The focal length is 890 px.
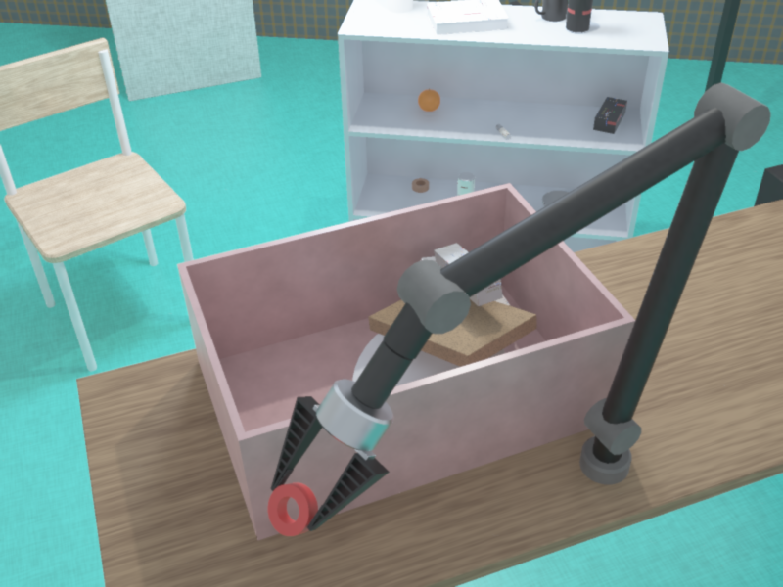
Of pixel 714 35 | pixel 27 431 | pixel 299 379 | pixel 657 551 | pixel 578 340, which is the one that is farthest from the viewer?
pixel 714 35

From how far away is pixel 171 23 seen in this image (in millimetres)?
4019

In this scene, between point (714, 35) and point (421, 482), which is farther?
point (714, 35)

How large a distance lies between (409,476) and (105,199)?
1.749m

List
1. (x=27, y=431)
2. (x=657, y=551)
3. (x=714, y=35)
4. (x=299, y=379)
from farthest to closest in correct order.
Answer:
(x=714, y=35) > (x=27, y=431) > (x=657, y=551) > (x=299, y=379)

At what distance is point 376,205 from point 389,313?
144.5 centimetres

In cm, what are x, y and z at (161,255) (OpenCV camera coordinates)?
(-84.2, -13.8, 326.4)

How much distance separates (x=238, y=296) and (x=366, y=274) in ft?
0.761

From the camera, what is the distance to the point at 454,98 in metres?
2.829

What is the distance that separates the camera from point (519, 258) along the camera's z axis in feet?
3.219

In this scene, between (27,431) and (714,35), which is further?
(714,35)

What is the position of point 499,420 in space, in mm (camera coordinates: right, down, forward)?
(162, 190, 1341)

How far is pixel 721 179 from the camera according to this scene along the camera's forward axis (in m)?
1.066

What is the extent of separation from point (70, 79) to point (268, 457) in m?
1.900

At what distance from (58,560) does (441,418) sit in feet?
4.787

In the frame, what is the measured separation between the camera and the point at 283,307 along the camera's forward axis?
1566 millimetres

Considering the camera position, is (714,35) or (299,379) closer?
(299,379)

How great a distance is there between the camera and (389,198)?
295.2 centimetres

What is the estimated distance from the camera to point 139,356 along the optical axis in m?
2.862

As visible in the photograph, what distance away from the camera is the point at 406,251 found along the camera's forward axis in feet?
5.233

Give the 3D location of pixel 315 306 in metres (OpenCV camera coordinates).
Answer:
(-0.135, 0.024, 1.592)

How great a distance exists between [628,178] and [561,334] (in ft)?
1.885

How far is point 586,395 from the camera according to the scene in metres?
1.388
